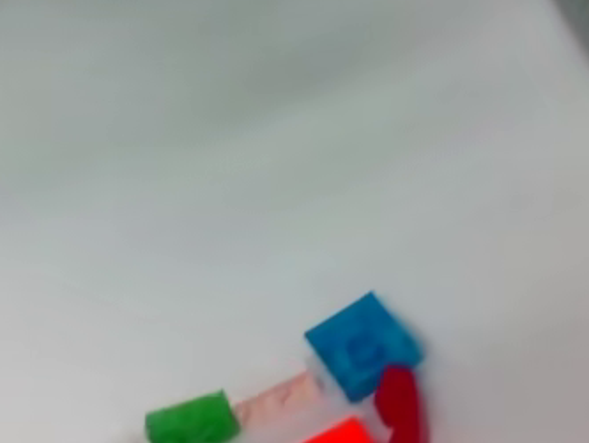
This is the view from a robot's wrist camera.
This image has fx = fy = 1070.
The real-world width of the blue block at (363, 339) is close to 0.030m.
The blue block at (363, 339) has a depth from the camera of 0.388m.
